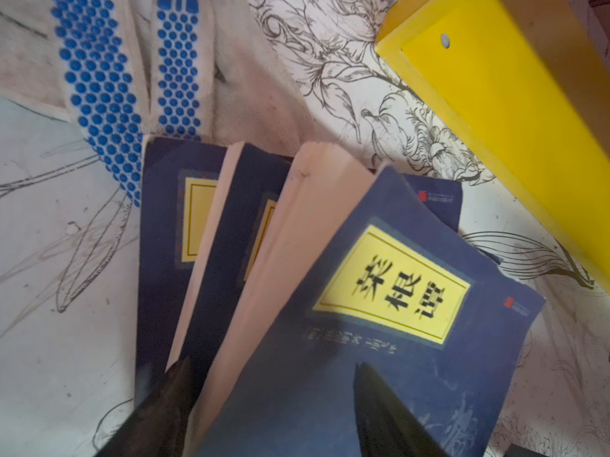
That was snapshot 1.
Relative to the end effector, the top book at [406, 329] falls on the right.
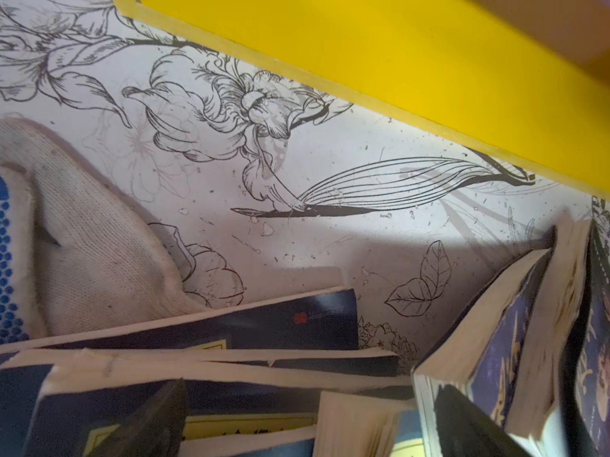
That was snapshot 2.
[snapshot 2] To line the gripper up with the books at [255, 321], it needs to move 0.026 m to the left.
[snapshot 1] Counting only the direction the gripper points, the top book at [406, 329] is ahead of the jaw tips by 0.026 m.
